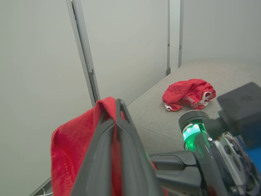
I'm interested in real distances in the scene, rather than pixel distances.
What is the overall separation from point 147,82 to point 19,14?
1030 millimetres

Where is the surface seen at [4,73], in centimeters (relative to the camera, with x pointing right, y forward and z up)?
(-44.3, 41.6, 8.7)

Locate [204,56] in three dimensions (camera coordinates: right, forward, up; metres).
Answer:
(0.658, 1.200, 0.367)

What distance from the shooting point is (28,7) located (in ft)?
1.413

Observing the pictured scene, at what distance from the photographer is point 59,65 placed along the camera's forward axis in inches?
22.75

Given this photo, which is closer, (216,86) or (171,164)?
(171,164)

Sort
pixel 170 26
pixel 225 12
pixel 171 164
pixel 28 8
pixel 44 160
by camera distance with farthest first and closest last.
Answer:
pixel 170 26
pixel 225 12
pixel 44 160
pixel 28 8
pixel 171 164

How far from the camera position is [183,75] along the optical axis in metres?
0.843

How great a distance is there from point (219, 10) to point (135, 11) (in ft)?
2.109

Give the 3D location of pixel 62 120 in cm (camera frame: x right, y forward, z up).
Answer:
(-34.0, 64.3, -11.6)

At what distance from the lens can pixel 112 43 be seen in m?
0.808

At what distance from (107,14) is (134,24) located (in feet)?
0.845

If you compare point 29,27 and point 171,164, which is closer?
point 171,164

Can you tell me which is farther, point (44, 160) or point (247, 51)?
point (247, 51)

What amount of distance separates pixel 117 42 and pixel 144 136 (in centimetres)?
62.4

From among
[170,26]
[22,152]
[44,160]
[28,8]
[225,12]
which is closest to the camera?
[28,8]

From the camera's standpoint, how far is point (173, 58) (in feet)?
4.530

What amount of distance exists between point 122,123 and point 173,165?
0.097m

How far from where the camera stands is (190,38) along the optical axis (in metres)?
1.202

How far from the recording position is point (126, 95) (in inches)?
41.38

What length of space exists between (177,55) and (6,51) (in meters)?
1.325

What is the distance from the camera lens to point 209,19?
1056 mm

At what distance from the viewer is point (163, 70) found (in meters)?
1.467
